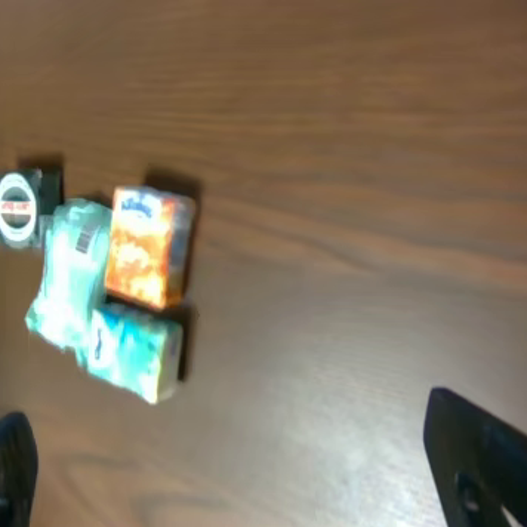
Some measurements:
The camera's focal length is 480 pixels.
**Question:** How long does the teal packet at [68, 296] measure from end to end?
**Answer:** 11.7 cm

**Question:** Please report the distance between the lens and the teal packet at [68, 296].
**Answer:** 36.2 cm

